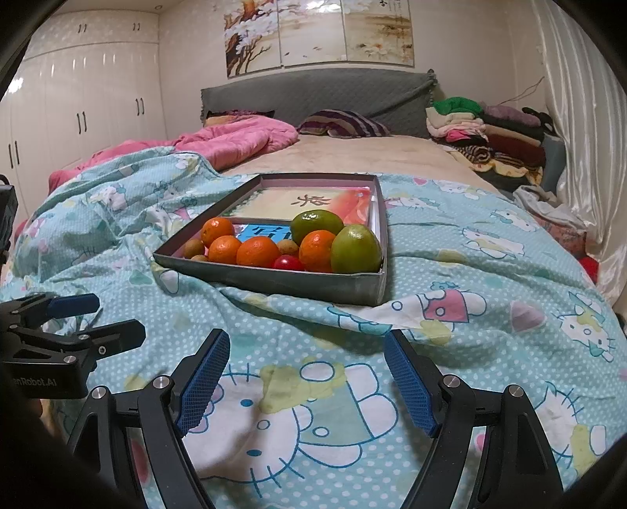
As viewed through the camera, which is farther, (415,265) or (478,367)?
(415,265)

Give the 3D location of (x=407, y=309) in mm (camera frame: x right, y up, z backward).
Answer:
(69, -29, -158)

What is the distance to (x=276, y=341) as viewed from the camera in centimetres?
15.9

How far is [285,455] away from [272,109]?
228.5cm

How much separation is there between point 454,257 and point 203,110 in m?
2.577

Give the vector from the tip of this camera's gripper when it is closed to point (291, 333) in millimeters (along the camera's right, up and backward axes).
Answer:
(-13, -9, -35)

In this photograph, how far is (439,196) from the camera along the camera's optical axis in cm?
39.3

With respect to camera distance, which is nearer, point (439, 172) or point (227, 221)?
point (227, 221)

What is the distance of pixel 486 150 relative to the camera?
3.557 feet

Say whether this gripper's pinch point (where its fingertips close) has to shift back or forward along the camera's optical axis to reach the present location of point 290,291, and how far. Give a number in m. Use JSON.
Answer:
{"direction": "forward", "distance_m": 0.060}

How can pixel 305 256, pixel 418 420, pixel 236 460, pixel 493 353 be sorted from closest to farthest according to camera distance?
pixel 418 420 → pixel 236 460 → pixel 493 353 → pixel 305 256

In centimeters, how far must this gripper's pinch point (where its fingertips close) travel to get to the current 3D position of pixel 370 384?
5.0

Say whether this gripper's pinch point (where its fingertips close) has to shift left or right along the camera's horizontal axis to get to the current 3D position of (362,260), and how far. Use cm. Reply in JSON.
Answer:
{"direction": "right", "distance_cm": 3.7}

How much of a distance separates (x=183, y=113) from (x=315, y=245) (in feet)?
9.615

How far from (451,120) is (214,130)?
154.3 centimetres

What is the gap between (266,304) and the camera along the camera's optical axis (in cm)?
17.2

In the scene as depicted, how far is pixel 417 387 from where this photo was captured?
7.4 centimetres

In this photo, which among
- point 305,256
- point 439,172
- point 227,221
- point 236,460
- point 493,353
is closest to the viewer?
point 236,460

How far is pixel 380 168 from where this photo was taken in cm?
58.8

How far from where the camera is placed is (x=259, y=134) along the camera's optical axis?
90.6 centimetres

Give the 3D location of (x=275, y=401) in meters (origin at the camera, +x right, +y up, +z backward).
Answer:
(-0.021, -0.083, -0.134)

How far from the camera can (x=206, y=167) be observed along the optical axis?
57.1cm

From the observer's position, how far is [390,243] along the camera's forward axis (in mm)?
261

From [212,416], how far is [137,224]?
0.359 m

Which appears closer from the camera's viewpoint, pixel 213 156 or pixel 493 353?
pixel 493 353

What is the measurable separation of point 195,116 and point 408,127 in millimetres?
2171

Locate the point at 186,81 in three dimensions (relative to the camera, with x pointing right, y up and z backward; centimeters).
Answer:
(-137.5, 209.6, -183.5)
